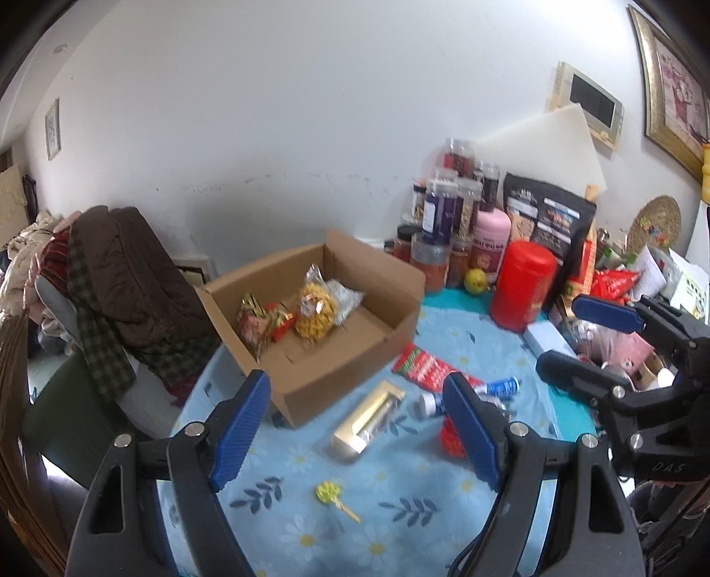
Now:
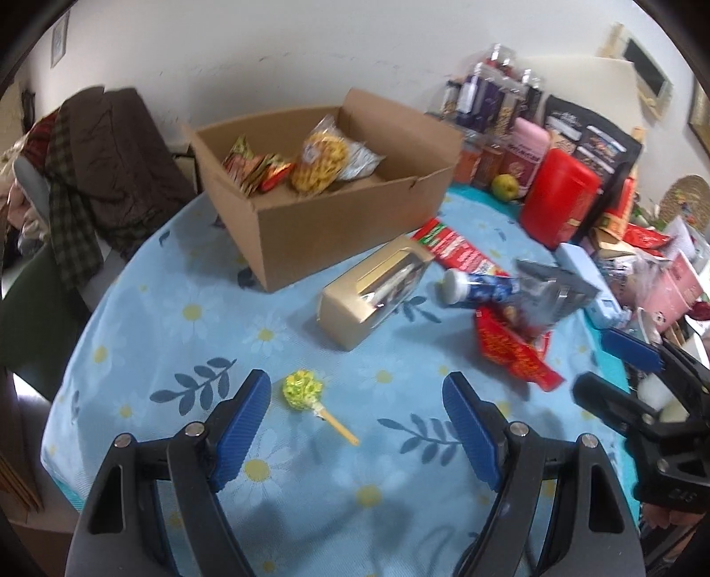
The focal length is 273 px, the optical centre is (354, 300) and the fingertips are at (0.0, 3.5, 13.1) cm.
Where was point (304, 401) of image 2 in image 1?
[330, 499]
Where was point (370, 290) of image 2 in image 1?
[363, 430]
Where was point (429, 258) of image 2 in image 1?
[403, 393]
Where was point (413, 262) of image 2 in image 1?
[392, 400]
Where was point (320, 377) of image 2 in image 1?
[338, 482]
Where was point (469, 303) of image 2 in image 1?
[439, 413]
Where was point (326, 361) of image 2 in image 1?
[341, 472]
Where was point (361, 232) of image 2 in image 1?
[355, 376]
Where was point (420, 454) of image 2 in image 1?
[407, 521]
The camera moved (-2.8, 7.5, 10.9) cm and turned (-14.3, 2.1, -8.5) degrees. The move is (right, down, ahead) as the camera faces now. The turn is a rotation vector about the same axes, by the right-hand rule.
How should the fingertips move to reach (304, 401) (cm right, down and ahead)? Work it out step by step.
Same point in image 1: (330, 499)
Lens distortion: too large to triangulate
Estimated depth ~ 15.7 cm
Right of the camera ~ -3.0 cm
Down from the camera ~ 6.2 cm
Offset = (right, down, depth) - fingertips = (-3.0, 6.2, 15.7) - (0.0, 3.5, 13.1) = (-3.0, 2.7, 2.6) cm
Between the fingers? no
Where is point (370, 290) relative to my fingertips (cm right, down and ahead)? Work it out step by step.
Same point in image 1: (363, 430)
Lens distortion: too large to triangulate
Estimated depth ~ 19.1 cm
Right of the camera = (x - centre x) * depth / focal length = (370 - 354) * 19.1 / 273 = 1.1 cm
Down from the camera = (y - centre y) * depth / focal length = (290 - 300) * 19.1 / 273 = -0.7 cm
Offset = (right, down, depth) - fingertips = (1.1, -0.7, 19.1) - (0.0, 3.5, 13.1) = (1.1, -4.2, 6.0) cm
Between the fingers? no
